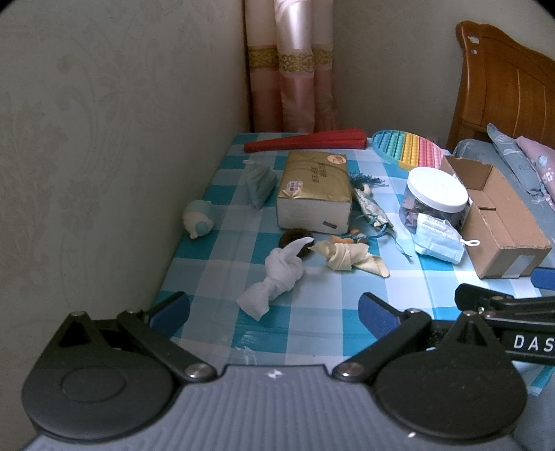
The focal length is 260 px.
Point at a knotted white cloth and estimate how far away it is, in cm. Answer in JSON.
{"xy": [273, 277], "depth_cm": 26.5}
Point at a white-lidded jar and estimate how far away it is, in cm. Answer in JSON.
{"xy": [435, 197], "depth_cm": 28.8}
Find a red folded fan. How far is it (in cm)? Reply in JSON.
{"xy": [305, 144], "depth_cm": 52.7}
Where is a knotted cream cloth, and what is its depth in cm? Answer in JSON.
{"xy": [350, 258], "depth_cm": 29.2}
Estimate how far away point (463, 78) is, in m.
0.79
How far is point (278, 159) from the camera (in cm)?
50.1
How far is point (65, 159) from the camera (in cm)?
13.8
